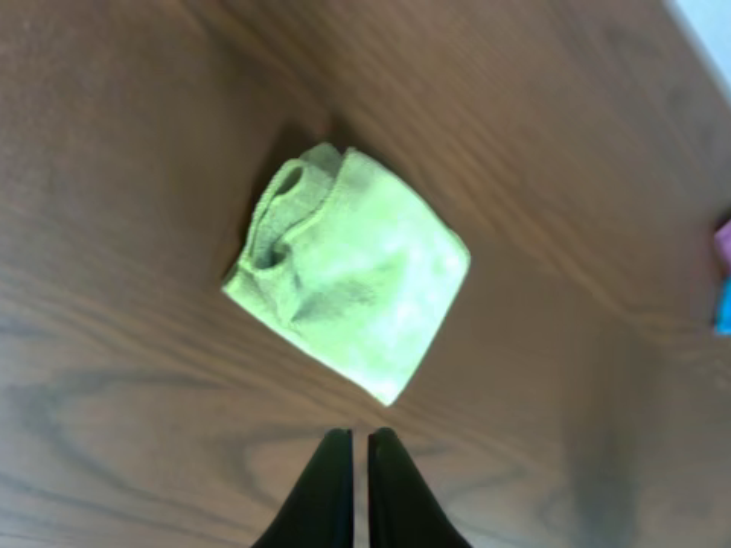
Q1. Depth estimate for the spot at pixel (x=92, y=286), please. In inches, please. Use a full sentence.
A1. From where the picture was taken, the spot at pixel (x=92, y=286) is about 9.9 inches away.

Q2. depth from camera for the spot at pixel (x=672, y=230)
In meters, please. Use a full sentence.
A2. The spot at pixel (x=672, y=230) is at a depth of 0.594 meters.

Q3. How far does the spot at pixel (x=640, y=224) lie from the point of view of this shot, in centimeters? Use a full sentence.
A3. From where the picture was taken, the spot at pixel (x=640, y=224) is about 55.1 centimeters away.

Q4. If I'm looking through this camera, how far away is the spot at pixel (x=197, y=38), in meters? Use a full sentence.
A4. The estimated depth of the spot at pixel (x=197, y=38) from the camera is 0.273 meters.

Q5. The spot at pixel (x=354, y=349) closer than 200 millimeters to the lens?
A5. no

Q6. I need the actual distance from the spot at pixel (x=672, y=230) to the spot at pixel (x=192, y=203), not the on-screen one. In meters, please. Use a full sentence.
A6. A string stretched from the spot at pixel (x=672, y=230) to the spot at pixel (x=192, y=203) would measure 0.561 meters.

